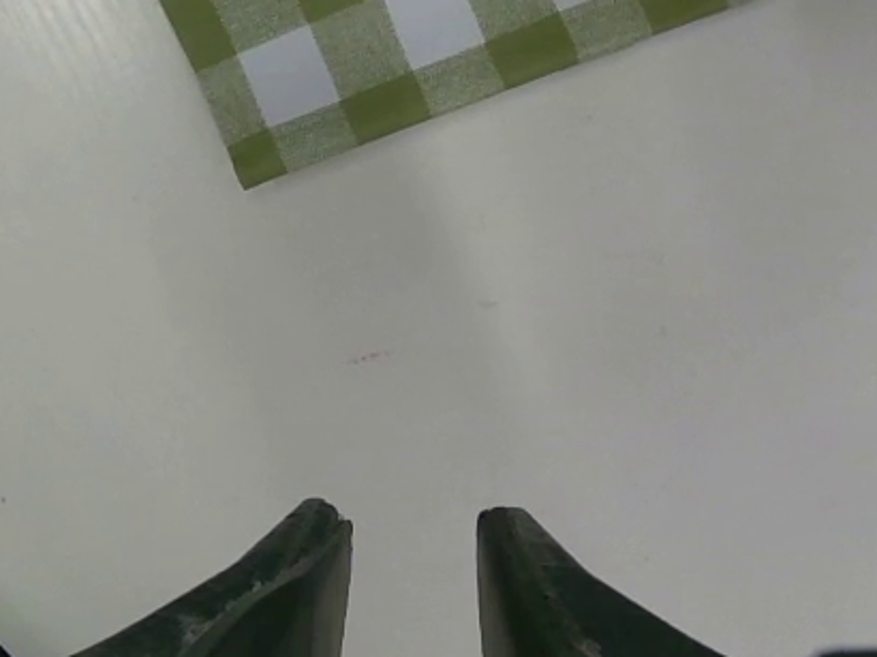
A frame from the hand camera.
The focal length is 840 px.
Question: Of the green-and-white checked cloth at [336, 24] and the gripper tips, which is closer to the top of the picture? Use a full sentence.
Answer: The green-and-white checked cloth at [336, 24] is closer to the top edge than the gripper tips.

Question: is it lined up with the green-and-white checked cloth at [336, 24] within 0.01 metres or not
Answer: no

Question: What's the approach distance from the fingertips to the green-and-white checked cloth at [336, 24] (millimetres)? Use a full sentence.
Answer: The approach depth from the fingertips to the green-and-white checked cloth at [336, 24] is about 172 millimetres.

